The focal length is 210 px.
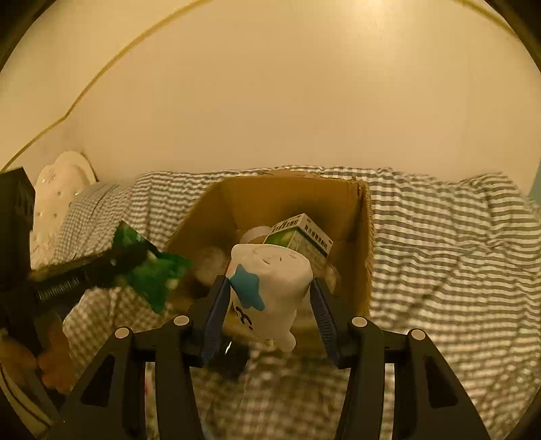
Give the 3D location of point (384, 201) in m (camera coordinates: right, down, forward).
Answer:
(0.227, -0.047, 0.362)

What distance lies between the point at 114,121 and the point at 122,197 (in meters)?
0.317

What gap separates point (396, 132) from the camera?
0.359 metres

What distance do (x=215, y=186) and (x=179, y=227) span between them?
110mm

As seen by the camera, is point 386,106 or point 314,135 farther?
point 314,135

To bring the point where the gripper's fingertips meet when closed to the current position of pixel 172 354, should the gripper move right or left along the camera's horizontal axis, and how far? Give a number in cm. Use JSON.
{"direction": "left", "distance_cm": 3.4}

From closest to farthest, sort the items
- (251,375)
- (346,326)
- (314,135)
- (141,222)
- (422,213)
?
(346,326), (251,375), (422,213), (314,135), (141,222)

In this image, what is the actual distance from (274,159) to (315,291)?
0.471 metres

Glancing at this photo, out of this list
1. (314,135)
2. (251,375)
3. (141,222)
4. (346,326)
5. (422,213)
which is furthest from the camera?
(141,222)

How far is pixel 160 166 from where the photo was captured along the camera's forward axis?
677 millimetres

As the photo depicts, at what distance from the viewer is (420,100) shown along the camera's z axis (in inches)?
11.14

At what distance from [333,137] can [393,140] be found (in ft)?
0.459

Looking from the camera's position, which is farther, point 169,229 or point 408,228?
point 169,229

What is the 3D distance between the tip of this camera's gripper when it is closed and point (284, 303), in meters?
0.020

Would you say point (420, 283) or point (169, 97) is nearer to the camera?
point (420, 283)

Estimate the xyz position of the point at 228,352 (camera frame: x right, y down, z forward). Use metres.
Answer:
(-0.063, 0.197, 0.278)

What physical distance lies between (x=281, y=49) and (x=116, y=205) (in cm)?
73.6

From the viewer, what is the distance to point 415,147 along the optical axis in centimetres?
35.9

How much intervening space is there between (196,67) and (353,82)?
0.376 meters

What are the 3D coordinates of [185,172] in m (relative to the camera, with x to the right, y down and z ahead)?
(-0.276, -0.176, 0.638)

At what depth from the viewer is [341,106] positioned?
37.4 cm

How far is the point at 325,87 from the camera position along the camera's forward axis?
1.174ft

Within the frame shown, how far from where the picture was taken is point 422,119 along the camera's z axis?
30.8 centimetres

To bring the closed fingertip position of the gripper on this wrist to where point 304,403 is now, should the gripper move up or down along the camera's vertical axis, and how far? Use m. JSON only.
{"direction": "down", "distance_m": 0.202}

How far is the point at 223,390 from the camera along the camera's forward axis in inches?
9.59

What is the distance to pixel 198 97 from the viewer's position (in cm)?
45.3

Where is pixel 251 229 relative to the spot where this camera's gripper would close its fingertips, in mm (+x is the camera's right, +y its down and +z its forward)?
(-37, -28, 311)
